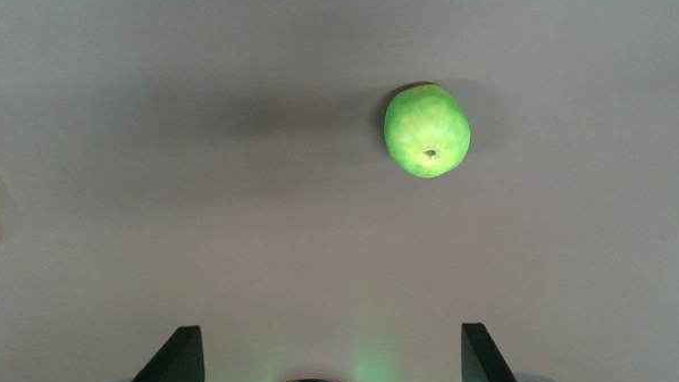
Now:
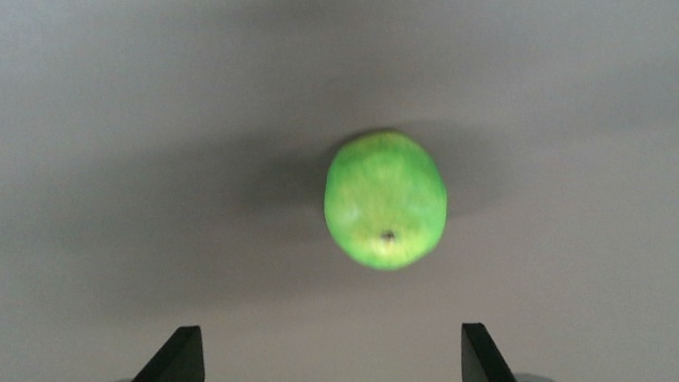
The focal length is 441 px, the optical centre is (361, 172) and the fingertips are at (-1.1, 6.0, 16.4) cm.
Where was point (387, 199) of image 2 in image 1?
[435, 127]
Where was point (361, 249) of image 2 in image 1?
[411, 160]
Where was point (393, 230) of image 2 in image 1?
[435, 149]
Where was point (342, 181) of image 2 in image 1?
[404, 113]
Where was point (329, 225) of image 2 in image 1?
[390, 143]
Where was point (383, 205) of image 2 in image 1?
[432, 130]
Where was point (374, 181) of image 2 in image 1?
[427, 114]
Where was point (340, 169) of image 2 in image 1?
[401, 106]
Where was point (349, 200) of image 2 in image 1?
[408, 126]
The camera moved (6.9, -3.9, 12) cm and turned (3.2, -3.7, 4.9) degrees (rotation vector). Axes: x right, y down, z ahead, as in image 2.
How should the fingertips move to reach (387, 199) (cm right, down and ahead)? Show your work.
Same point in image 1: (435, 127)
Lens distortion: small
Without the rotation = (435, 127) rotated by (-3.2, 3.7, -4.9) degrees = (461, 144)
Shift in x = 461 - 387 = 74 px
Pixels from centre = 461 - 361 = 100 px
Depth = (focal length * move right - pixels from centre * move ahead) / shift = (441 * 6.9 - 100 * 12) / 74 = (3042.9 - 1200) / 74 = 1842.9 / 74 = 24.9 cm
Right of the camera = (x - centre x) * depth / focal length = (387 - 361) * 24.9 / 441 = 1.5 cm
Down from the camera = (y - centre y) * depth / focal length = (199 - 172) * 24.9 / 441 = 1.5 cm
Offset = (right, down, depth) - fingertips = (1.5, 1.5, 24.9) - (-1.1, 6.0, 16.4) = (2.6, -4.5, 8.5) cm
Between the fingers? no
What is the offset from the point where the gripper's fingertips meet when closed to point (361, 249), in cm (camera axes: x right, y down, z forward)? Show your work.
Same point in image 1: (411, 160)
Lens distortion: small
Without the rotation = (411, 160) rotated by (-3.2, 3.7, -4.9) degrees = (440, 179)
Shift in x = 440 - 361 = 79 px
Pixels from centre = 440 - 361 = 79 px
Depth = (focal length * move right - pixels from centre * move ahead) / shift = (441 * 6.9 - 79 * 12) / 79 = (3042.9 - 948) / 79 = 2094.9 / 79 = 26.5 cm
Right of the camera = (x - centre x) * depth / focal length = (361 - 361) * 26.5 / 441 = 0.0 cm
Down from the camera = (y - centre y) * depth / focal length = (249 - 172) * 26.5 / 441 = 4.6 cm
Offset = (right, down, depth) - fingertips = (0.0, 4.6, 26.5) - (-1.1, 6.0, 16.4) = (1.1, -1.4, 10.1) cm
Between the fingers? no
